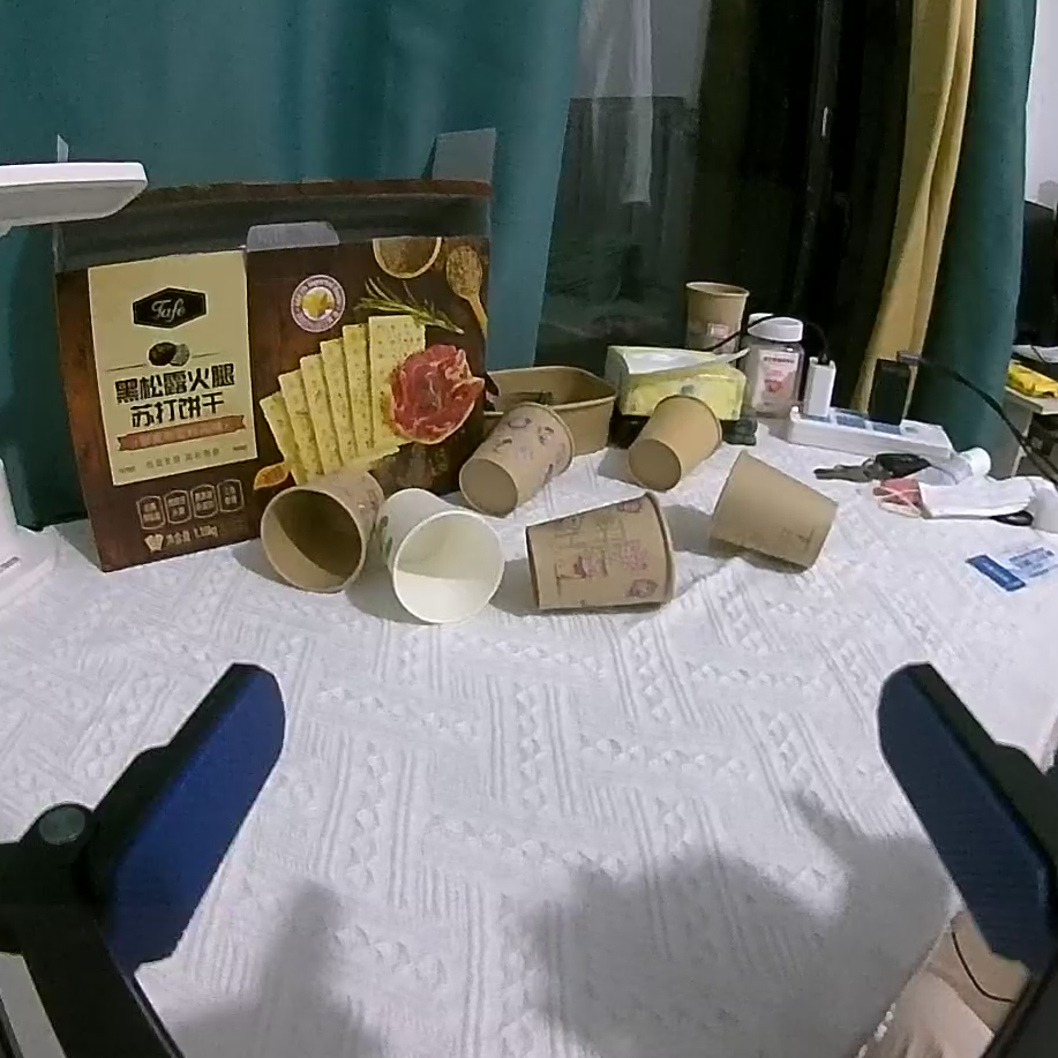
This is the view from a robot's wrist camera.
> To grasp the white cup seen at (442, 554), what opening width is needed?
8.4 cm.
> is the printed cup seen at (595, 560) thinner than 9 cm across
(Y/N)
Y.
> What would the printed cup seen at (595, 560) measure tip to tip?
8.7 cm.
